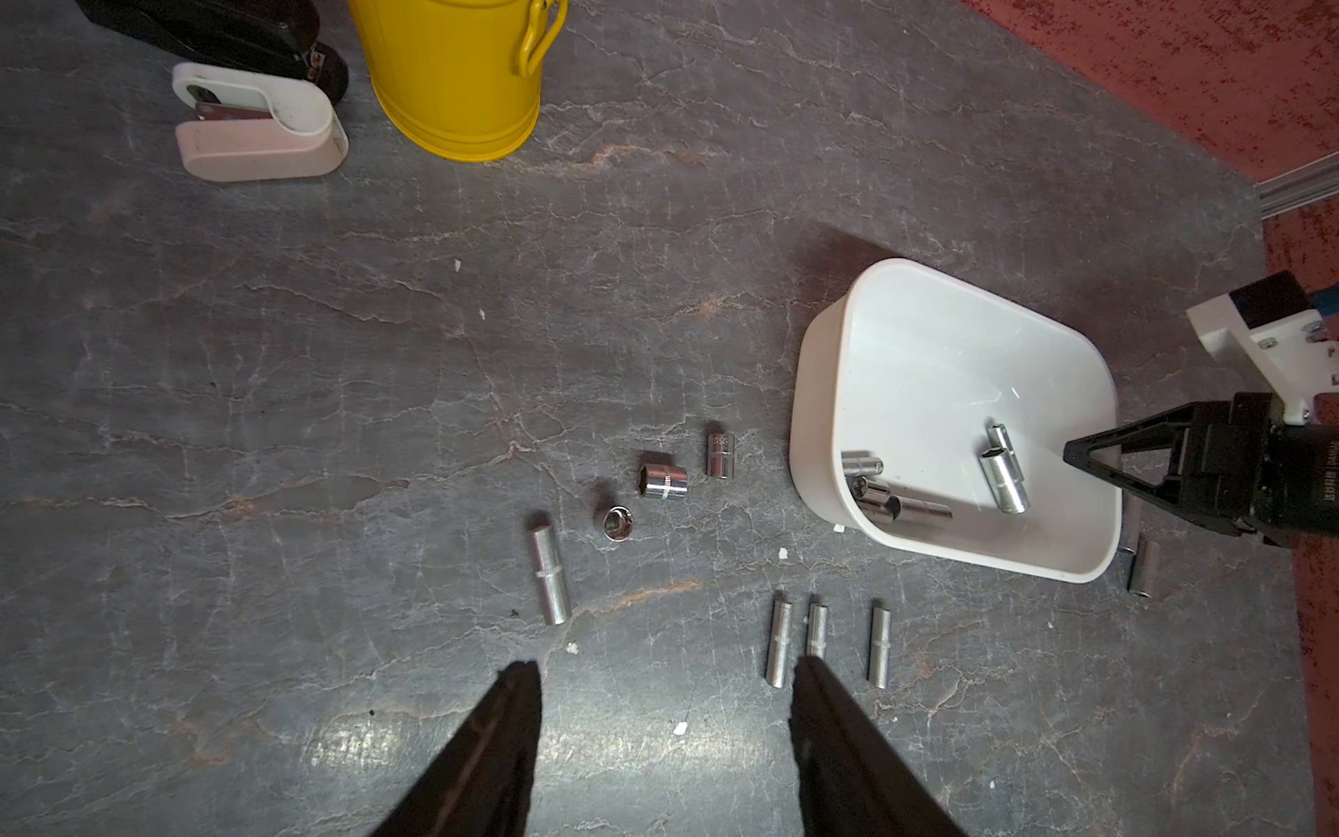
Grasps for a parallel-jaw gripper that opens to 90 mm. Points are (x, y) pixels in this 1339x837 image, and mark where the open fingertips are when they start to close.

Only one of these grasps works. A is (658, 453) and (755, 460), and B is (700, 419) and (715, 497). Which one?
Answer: B

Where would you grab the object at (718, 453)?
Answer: [[690, 456], [743, 455]]

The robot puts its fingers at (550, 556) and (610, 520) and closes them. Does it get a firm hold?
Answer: No

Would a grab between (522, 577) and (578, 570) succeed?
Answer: Yes

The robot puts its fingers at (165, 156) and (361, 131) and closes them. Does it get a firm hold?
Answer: Yes

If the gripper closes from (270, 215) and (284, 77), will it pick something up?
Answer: No

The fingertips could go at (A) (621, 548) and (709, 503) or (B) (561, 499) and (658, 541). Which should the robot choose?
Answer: B

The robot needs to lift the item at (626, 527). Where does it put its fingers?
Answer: [[601, 557], [621, 485]]

